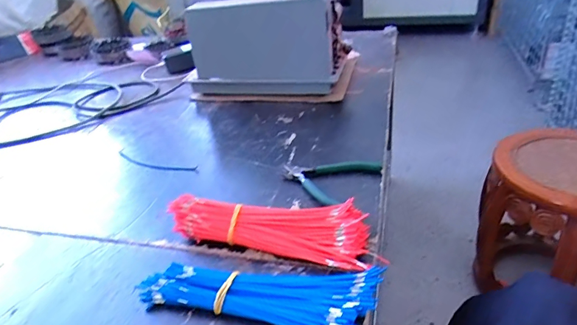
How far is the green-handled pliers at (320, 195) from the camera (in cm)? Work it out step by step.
Edge pixels: (282, 174), (381, 171)
True size across the line of sight ≈ 15.0 cm
Size in the image = √((381 − 282)² + (174 − 171)²) = 99 px
Focal length ≈ 420 px
Distance from the camera = focal length × true size ÷ size in the image = 420 × 15.0 ÷ 99 = 63.6 cm
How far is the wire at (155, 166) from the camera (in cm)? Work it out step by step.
Edge pixels: (118, 153), (197, 171)
True size across the line of sight ≈ 14.3 cm
Size in the image = √((197 − 118)² + (171 − 153)²) = 81 px
Distance from the camera = focal length × true size ÷ size in the image = 420 × 14.3 ÷ 81 = 74.1 cm
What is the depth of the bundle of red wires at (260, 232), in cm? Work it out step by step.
Edge pixels: (173, 230), (369, 232)
True size across the line of sight ≈ 25.2 cm
Size in the image = √((369 − 173)² + (232 − 230)²) = 196 px
Distance from the camera = focal length × true size ÷ size in the image = 420 × 25.2 ÷ 196 = 54.0 cm
